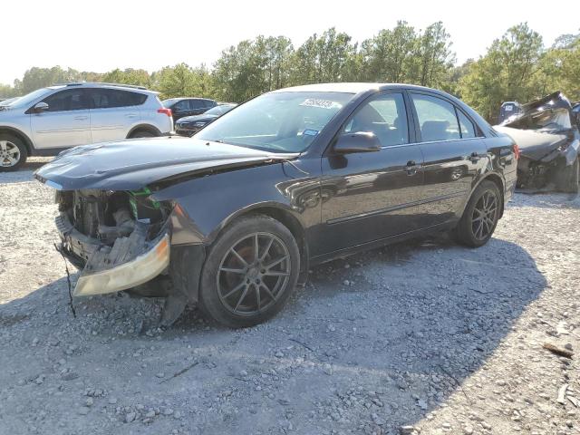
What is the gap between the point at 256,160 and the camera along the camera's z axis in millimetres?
3162

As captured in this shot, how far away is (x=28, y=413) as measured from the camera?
2311 mm

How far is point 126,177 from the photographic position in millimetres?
2766

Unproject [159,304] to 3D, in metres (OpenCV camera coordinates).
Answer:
(-0.94, 0.63, 3.43)

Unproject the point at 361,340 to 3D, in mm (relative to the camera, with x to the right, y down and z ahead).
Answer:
(471, 813, 3141)

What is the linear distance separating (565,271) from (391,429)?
3170mm

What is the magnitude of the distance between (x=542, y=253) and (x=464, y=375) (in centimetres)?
293

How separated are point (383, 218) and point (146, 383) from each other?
2.28 meters

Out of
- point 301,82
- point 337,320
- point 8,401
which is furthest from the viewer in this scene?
point 301,82

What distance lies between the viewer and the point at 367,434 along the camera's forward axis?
228 cm

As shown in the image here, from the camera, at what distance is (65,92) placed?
9.82 meters

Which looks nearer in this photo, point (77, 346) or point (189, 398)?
point (189, 398)

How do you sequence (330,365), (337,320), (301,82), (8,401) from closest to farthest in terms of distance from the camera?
(8,401), (330,365), (337,320), (301,82)

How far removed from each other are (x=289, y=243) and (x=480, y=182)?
2.70 metres

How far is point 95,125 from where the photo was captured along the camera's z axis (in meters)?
10.1

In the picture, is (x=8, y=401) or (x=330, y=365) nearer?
(x=8, y=401)

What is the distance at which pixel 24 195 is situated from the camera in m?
7.07

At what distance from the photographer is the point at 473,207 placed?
4957 millimetres

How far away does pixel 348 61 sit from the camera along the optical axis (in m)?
39.3

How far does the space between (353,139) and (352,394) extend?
176 centimetres

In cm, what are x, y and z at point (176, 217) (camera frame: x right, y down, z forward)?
(-66, 0, 276)

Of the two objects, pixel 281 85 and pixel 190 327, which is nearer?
pixel 190 327

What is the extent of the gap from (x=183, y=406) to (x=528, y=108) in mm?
9313
